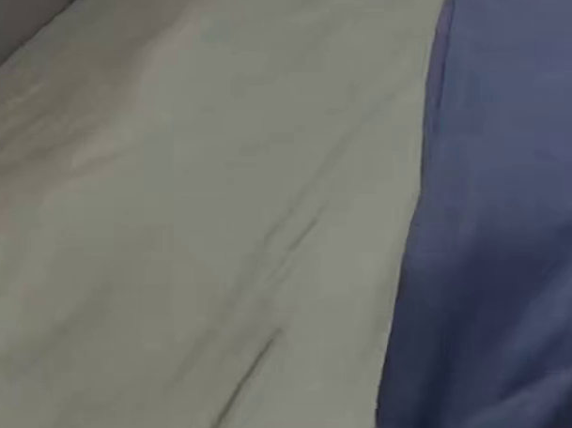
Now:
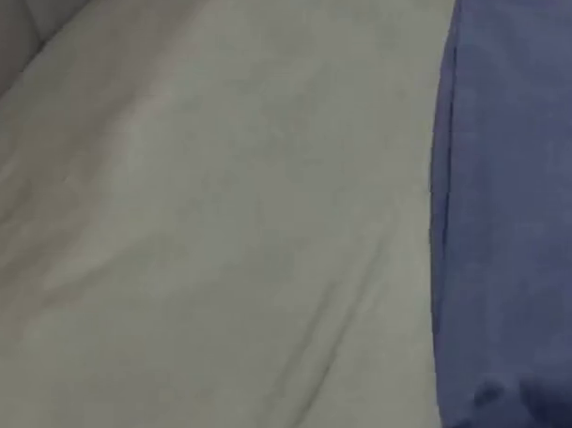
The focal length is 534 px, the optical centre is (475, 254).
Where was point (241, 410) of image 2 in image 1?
[235, 248]
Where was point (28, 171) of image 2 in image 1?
[57, 87]
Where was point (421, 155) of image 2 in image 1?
[415, 69]
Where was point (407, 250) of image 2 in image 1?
[396, 133]
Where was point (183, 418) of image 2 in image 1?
[180, 256]
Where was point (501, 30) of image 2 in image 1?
out of view
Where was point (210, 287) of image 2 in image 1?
[219, 160]
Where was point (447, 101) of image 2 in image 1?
[441, 34]
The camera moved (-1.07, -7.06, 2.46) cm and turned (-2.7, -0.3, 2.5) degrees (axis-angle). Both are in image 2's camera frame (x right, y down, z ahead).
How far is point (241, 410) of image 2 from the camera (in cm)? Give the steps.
Match in image 1: (235, 248)
Lens distortion: too large to triangulate
Depth by eye ≈ 19.4 cm
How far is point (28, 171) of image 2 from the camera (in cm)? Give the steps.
Match in image 1: (57, 87)
Lens distortion: too large to triangulate
Depth by eye ≈ 28.7 cm
